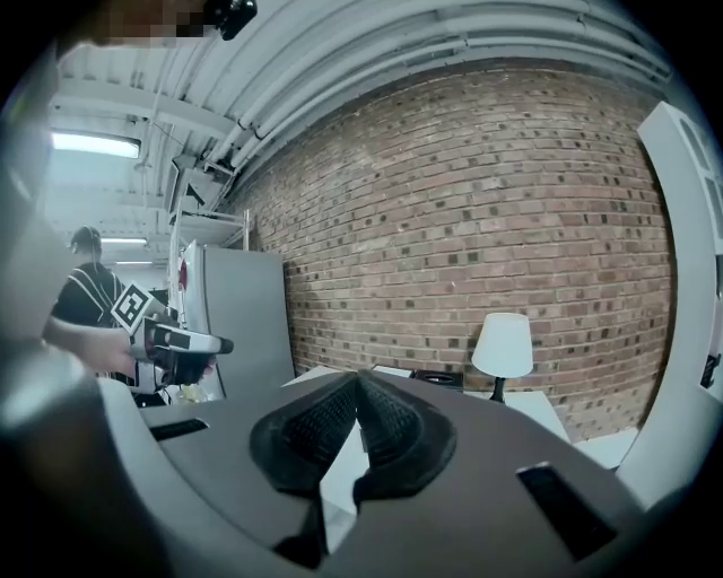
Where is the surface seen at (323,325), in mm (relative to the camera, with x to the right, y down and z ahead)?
(-219, 253, 1012)

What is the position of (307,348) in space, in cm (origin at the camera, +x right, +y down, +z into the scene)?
(-35.1, 43.5, 109.3)

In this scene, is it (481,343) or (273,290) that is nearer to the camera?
(481,343)

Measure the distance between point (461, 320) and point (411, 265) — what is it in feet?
1.038

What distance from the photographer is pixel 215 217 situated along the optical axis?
4.049 ft

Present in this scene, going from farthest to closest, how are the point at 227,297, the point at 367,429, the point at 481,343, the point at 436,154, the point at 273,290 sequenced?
the point at 273,290 → the point at 227,297 → the point at 436,154 → the point at 481,343 → the point at 367,429

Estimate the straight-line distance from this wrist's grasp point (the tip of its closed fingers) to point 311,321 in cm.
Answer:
102.2

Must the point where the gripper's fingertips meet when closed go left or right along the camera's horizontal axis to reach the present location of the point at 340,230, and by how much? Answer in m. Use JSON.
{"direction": "left", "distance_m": 0.099}

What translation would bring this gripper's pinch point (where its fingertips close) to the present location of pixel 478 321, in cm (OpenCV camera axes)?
(49.1, 9.8, 50.0)

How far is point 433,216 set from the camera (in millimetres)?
686

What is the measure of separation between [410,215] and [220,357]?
116.8cm

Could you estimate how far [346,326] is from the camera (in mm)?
929

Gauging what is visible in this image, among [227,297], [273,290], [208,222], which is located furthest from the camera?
[208,222]

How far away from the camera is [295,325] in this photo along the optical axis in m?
1.146

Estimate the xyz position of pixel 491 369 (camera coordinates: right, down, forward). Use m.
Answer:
(0.413, 0.267, 0.422)

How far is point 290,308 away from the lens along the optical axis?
1.164 metres

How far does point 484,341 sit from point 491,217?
0.486 meters

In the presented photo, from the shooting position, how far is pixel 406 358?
76.3 cm

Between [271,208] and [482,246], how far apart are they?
1499 millimetres

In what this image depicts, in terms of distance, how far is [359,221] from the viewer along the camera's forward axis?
86.9cm

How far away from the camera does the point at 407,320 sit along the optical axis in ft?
2.493

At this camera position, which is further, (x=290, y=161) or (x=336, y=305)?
(x=290, y=161)

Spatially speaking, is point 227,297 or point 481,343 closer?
point 481,343

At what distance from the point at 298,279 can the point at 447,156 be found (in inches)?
43.39

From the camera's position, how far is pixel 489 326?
492 mm

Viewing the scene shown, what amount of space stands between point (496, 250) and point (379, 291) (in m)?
0.547

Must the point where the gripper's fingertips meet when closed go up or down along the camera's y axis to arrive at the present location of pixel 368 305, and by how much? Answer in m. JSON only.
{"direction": "down", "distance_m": 0.054}
